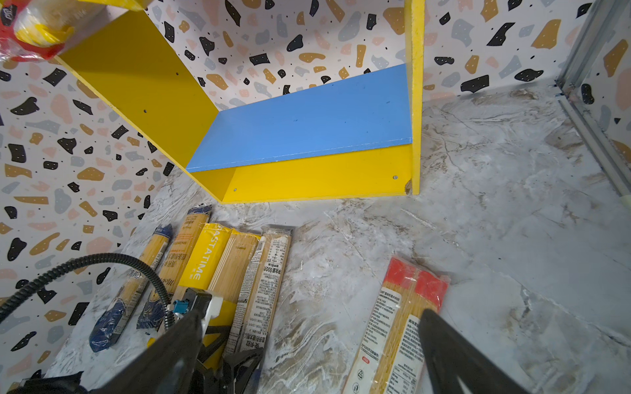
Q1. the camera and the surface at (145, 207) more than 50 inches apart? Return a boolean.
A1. false

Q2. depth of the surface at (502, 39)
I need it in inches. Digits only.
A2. 17.9

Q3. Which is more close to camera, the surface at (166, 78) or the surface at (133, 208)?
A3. surface at (166, 78)

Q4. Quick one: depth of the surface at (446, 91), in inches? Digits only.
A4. 21.8

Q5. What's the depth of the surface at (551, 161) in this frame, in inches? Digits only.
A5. 14.9

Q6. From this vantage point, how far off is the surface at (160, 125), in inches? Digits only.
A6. 18.6

